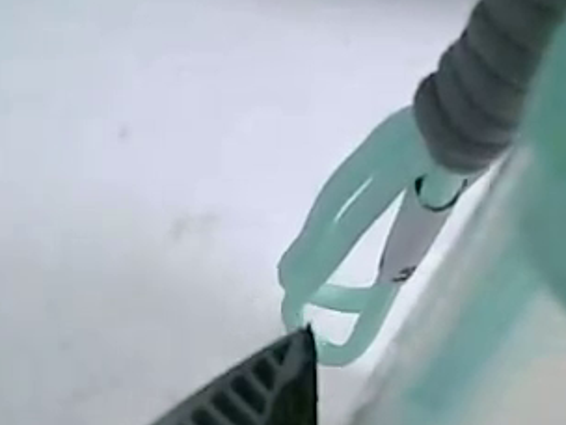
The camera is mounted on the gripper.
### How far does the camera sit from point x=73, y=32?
40.4 cm.

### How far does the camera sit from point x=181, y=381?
27.9 cm.

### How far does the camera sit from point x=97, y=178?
34.0 cm.

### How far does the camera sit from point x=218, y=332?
29.2 cm.

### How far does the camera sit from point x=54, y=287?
30.2 cm.

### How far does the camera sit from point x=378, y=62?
40.9 cm.

